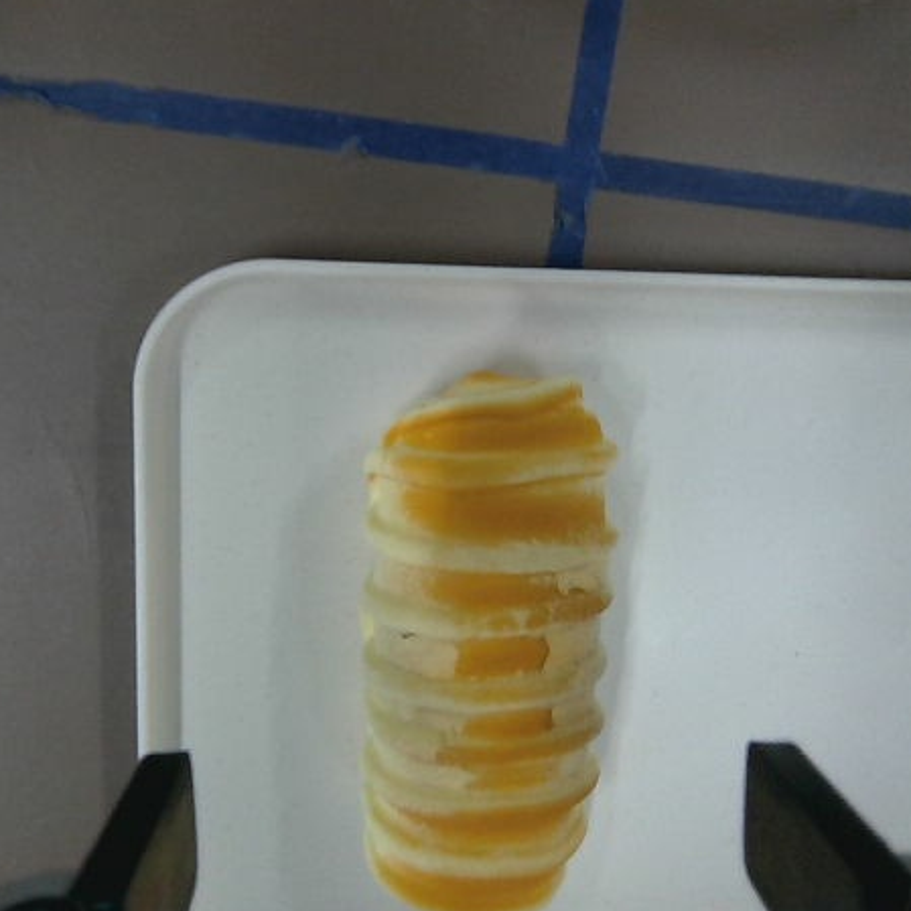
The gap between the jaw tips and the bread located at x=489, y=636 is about 7.0 cm.
